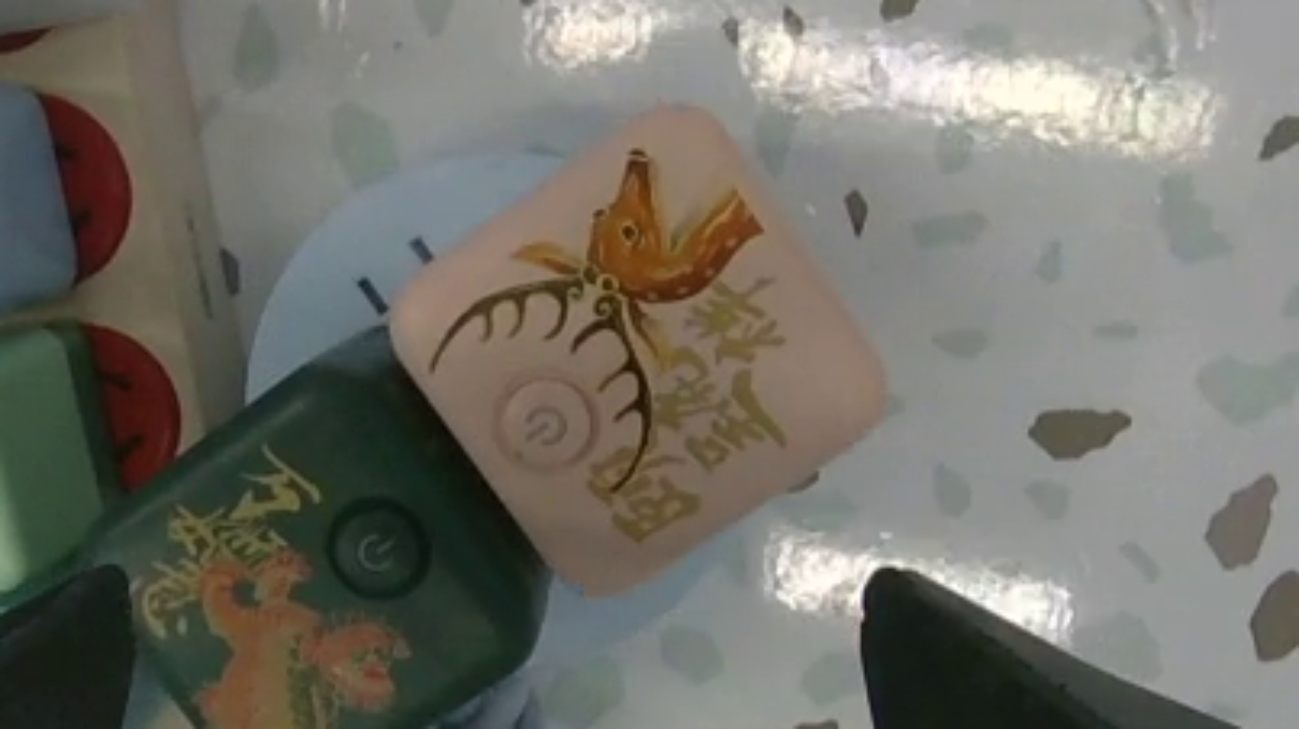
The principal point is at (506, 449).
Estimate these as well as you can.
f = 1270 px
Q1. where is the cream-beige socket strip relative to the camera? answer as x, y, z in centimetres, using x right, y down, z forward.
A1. [-6.9, -7.3, 24.7]

